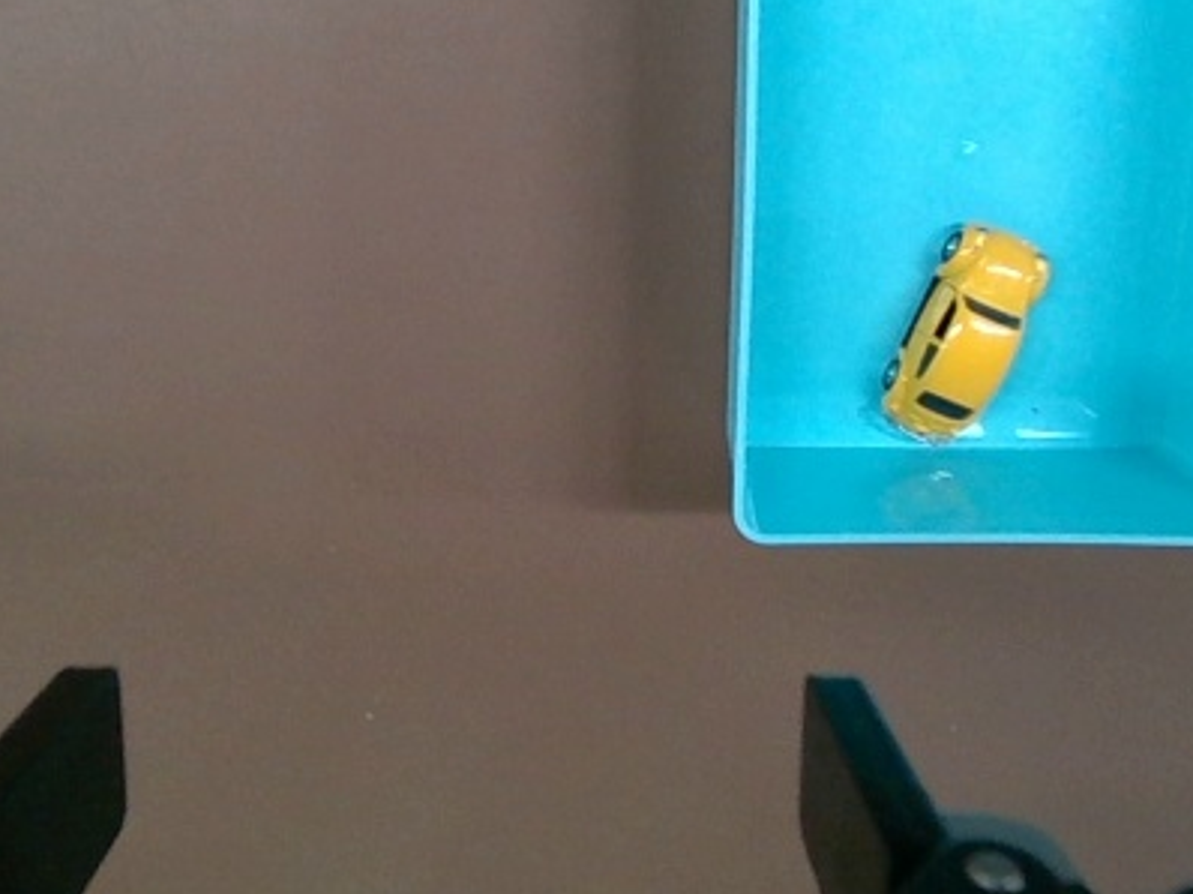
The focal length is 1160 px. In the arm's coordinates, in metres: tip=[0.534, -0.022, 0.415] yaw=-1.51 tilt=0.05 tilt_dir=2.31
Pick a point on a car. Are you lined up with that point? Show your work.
Car: pixel (957, 349)
Where the gripper would land: (551, 278)
Error right in the picture ~ 0.190 m
Error up in the picture ~ -0.031 m
Picture right, in the arm's axes = (cos(yaw), sin(yaw)) = (cos(-1.51), sin(-1.51)) = (0.061, -0.998)
Picture up, in the arm's axes = (-sin(yaw), cos(yaw)) = (0.998, 0.061)
Move = error right * picture right + error up * picture up = 0.190 * (0.061, -0.998) + (-0.031) * (0.998, 0.061) = (-0.019, -0.192) m
New position = tip + move = (0.534, -0.022) + (-0.019, -0.192) = (0.515, -0.214) m
Length of the move = sqrt((-0.019)**2 + (-0.192)**2) = 0.193 m
Lined up (within 0.02 m)? 0.193 >= 0.02, so no
